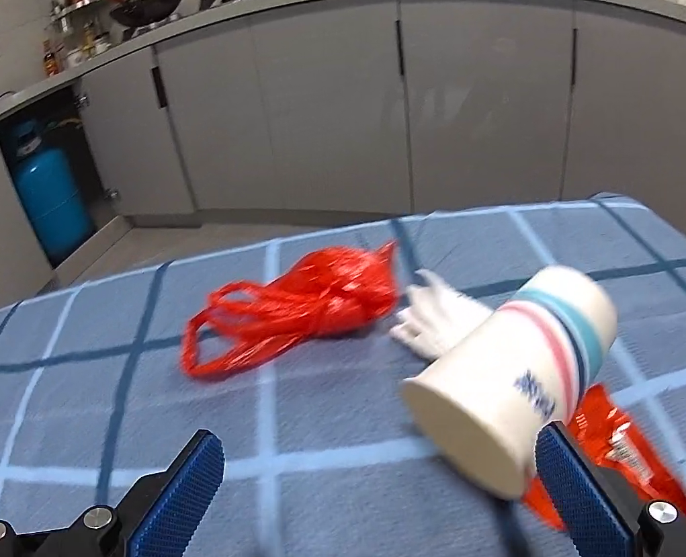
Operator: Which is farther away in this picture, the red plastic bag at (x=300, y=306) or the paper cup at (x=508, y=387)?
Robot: I think the red plastic bag.
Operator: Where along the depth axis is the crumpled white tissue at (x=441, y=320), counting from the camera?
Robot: Around 223 mm.
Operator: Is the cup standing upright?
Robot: No, it is tilted over on its side.
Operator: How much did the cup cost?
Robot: Can't tell from the photo.
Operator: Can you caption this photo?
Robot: A robot gripper faces a striped cup and scattered litter on a blue checked cloth in a kitchen.
